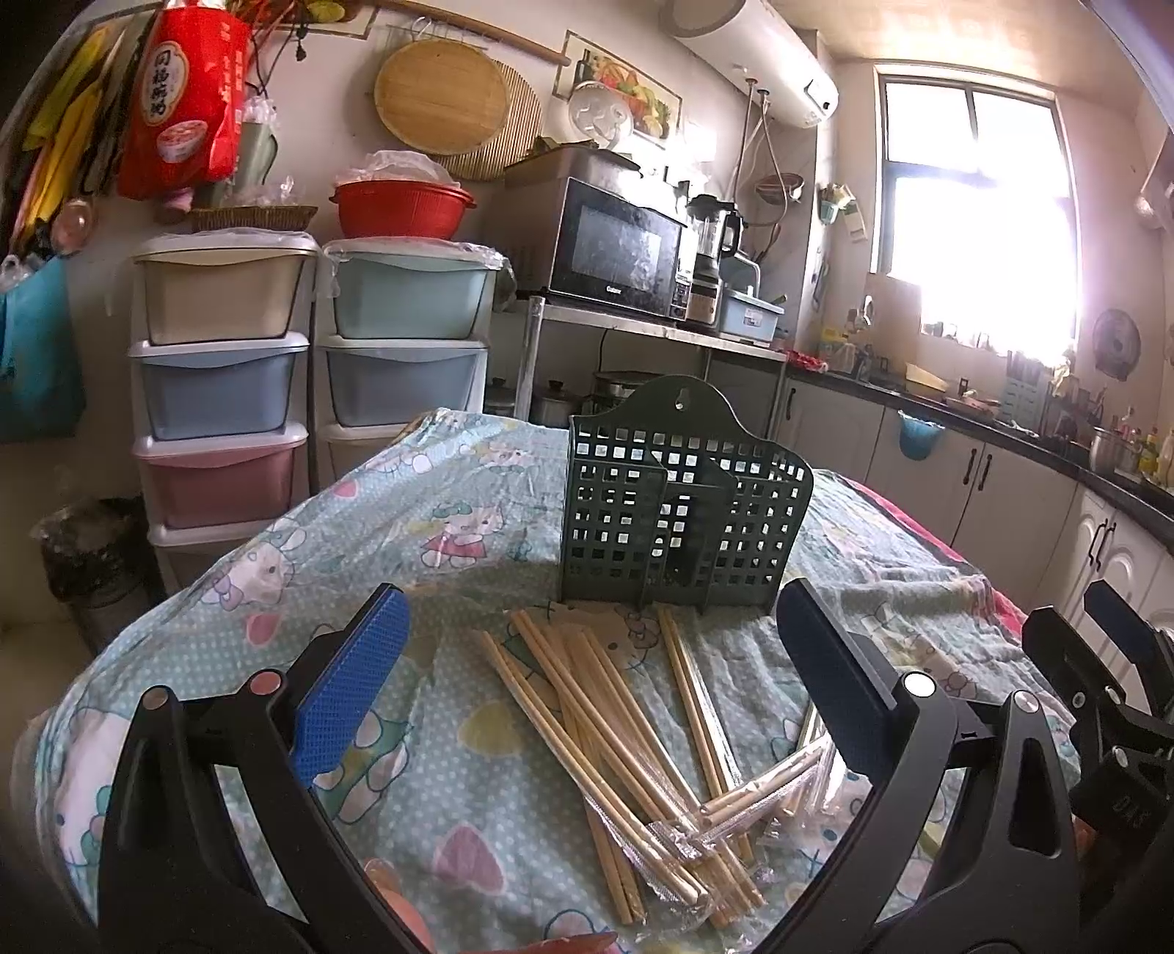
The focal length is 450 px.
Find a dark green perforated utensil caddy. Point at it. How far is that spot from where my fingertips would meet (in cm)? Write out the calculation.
Where the fingertips would meet: pixel (584, 586), depth: about 13.1 cm
Dark green perforated utensil caddy: pixel (682, 508), depth: about 30.4 cm
Forward = object depth - fingertip depth = 30.4 - 13.1 = 17.3 cm
Right of the fingertips: about 6.6 cm
Down from the fingertips: about -0.8 cm
Straight-line distance = sqrt(forward^2 + right^2 + down^2) = sqrt(17.3^2 + 6.6^2 + (-0.8)^2) = 18.5 cm
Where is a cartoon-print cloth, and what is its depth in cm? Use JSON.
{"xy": [446, 787], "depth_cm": 15.1}
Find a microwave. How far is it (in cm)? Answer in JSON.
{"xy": [572, 240], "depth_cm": 84.4}
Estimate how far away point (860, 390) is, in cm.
139.0
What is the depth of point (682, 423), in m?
0.348
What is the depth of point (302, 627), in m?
0.222
